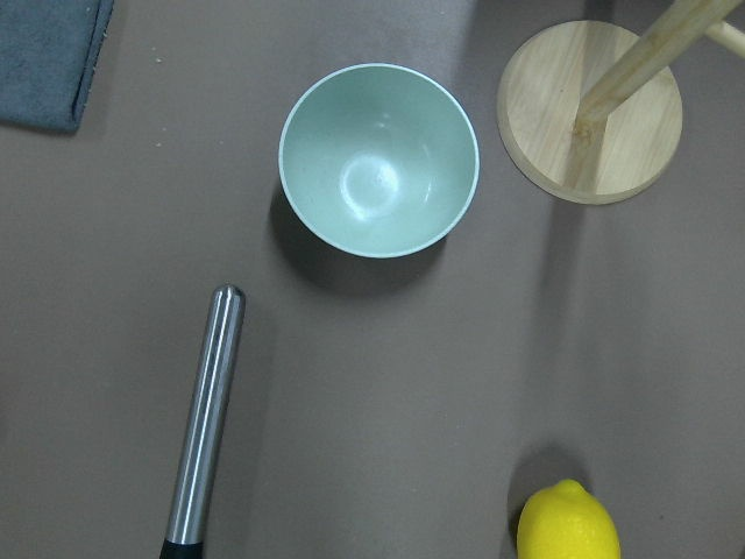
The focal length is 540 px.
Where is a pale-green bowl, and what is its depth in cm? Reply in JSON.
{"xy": [378, 148], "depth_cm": 40.3}
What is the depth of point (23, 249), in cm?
38.9
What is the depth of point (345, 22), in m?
0.429
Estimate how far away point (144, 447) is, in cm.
37.6
